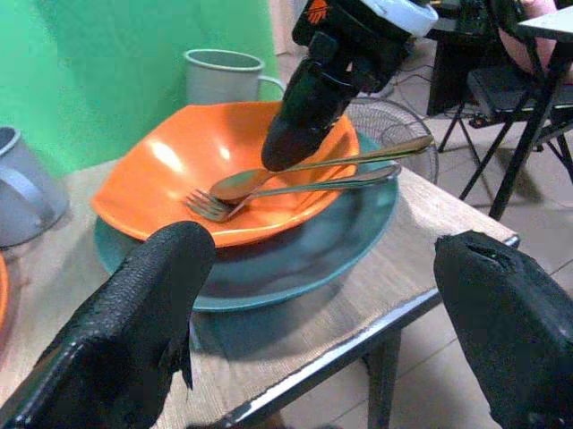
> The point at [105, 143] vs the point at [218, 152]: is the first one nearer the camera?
No.
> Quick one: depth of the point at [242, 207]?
294mm.
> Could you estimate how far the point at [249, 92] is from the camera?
364mm.
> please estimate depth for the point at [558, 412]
61mm.
